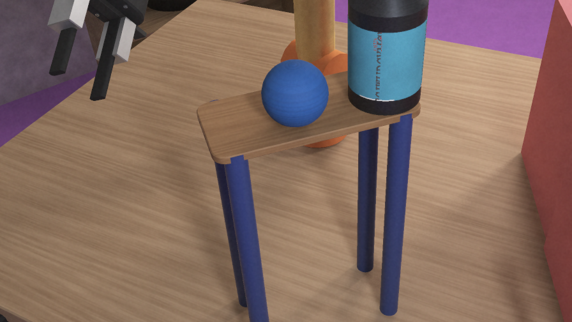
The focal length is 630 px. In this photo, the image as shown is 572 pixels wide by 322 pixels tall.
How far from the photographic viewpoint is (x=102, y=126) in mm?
1050

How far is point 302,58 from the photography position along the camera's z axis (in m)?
0.896

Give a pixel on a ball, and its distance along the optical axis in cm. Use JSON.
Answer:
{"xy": [295, 93], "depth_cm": 50.0}

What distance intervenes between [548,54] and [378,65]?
393mm

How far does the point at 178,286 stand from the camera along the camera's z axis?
0.777m

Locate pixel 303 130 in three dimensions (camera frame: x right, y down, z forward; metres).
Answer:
(0.015, -0.026, 0.536)

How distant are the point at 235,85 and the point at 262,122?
588 millimetres

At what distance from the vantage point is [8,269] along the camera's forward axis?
816 mm

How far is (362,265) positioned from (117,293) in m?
0.302

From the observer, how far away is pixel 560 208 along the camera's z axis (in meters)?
0.718

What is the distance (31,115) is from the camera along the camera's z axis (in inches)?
107.07

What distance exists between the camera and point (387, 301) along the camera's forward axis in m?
0.709

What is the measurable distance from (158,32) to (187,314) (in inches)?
28.48

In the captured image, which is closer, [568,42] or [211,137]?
[211,137]

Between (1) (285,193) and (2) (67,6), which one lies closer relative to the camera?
(2) (67,6)

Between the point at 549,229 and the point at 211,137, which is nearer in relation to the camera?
the point at 211,137

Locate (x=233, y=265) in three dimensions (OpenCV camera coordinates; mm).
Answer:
(-59, 117, 705)

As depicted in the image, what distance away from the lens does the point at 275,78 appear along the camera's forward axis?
508mm
